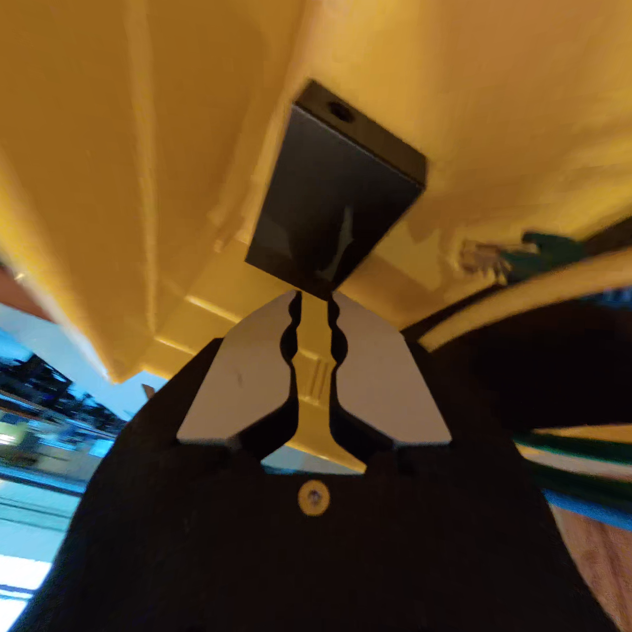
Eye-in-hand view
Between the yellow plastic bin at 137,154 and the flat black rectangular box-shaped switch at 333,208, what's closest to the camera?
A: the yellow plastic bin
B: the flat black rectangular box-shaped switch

A

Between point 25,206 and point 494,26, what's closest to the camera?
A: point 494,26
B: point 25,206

B

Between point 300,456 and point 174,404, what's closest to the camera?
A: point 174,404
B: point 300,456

A

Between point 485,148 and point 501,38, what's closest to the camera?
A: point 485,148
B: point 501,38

B

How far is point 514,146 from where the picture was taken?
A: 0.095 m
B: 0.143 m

A

